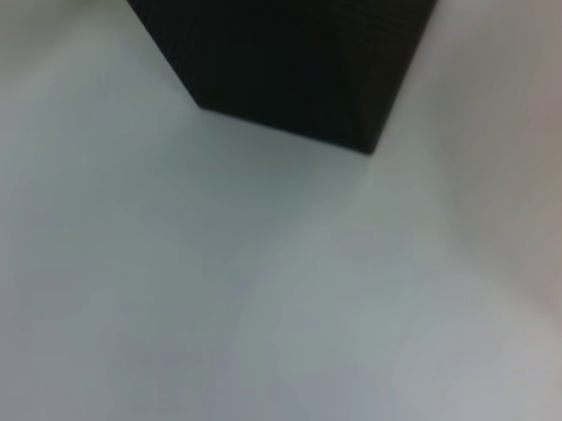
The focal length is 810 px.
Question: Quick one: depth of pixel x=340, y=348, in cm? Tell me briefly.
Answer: Pixel x=340, y=348 is at a depth of 25.9 cm.

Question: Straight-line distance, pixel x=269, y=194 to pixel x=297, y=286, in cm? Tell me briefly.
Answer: The 3D distance between pixel x=269, y=194 and pixel x=297, y=286 comes to 3.7 cm.

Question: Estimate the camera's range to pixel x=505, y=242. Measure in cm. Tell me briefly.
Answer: From the lens, pixel x=505, y=242 is about 26.0 cm away.

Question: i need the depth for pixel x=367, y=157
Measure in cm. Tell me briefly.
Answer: Along the camera's viewing axis, pixel x=367, y=157 is 28.4 cm out.

